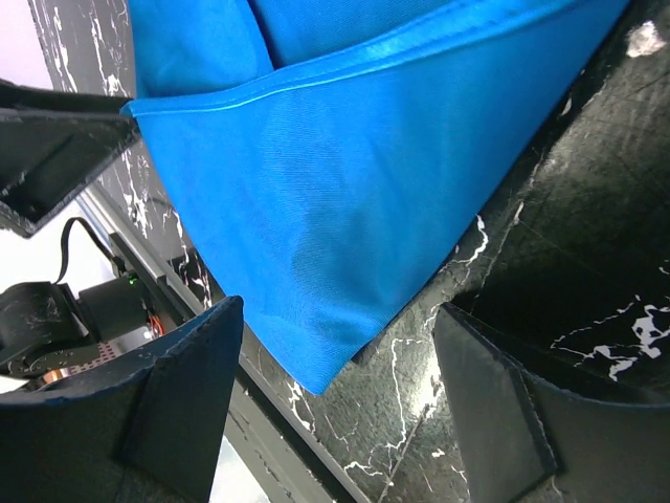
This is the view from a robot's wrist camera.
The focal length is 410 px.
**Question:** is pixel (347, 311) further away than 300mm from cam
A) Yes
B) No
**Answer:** B

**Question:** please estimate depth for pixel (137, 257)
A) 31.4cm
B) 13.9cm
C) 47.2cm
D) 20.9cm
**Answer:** C

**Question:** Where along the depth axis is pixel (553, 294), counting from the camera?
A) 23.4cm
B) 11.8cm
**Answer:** B

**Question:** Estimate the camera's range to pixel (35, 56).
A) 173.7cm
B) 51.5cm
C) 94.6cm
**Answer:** B

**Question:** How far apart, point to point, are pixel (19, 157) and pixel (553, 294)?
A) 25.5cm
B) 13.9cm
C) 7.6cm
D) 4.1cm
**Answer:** A

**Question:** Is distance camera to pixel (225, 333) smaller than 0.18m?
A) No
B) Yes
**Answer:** B

